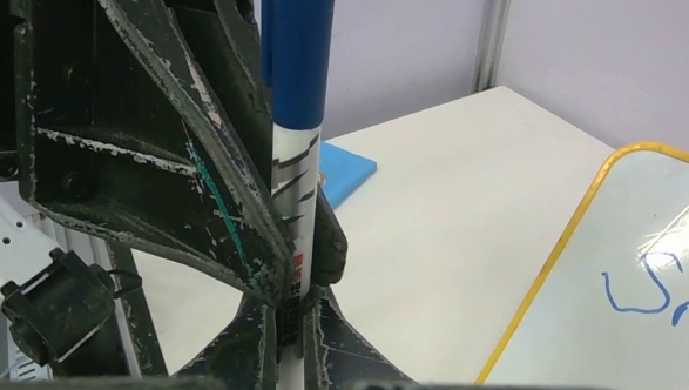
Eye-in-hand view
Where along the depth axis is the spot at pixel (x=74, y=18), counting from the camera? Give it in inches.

Approximately 4.9 in.

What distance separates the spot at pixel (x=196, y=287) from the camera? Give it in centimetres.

59.1 cm, roughly.

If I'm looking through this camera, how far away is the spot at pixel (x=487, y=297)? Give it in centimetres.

Looks like 57.3 cm.

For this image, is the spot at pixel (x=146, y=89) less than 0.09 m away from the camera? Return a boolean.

False

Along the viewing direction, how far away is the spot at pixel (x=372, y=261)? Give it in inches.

Its depth is about 24.3 in.

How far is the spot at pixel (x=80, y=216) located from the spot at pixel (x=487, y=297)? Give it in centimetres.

Roughly 50.8 cm in a straight line.

